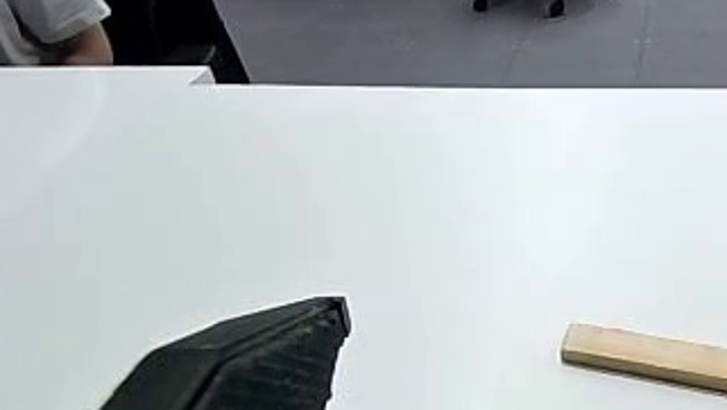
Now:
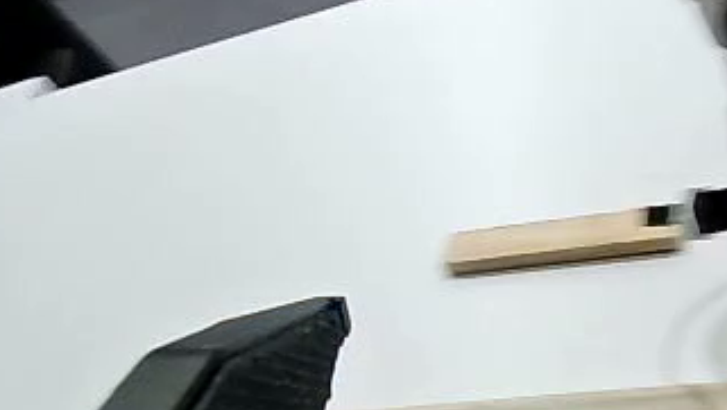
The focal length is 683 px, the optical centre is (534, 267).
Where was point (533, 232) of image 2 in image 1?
[653, 346]
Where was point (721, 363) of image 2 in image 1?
out of view
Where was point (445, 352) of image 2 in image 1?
out of view
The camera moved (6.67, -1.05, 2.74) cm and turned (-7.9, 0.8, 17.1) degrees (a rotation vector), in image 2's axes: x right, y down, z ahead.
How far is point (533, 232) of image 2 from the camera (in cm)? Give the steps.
Same point in image 1: (653, 346)
Lens distortion: small
With the camera's turn undone = (653, 346) rotated by (7.9, -0.8, -17.1) degrees = (647, 216)
Shift in x = 647 − 533 = 114 px
Pixels from centre = 647 − 534 = 113 px
Depth = (focal length × move right − pixels from centre × move ahead) ÷ shift = (683 × 6.67 − 113 × 2.74) ÷ 114 = (4555.61 − 309.62) ÷ 114 = 4245.99 ÷ 114 = 37.2 cm
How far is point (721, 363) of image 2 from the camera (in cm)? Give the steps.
Same point in image 1: out of view, so can't triangulate
Estimated depth ≈ 30.5 cm
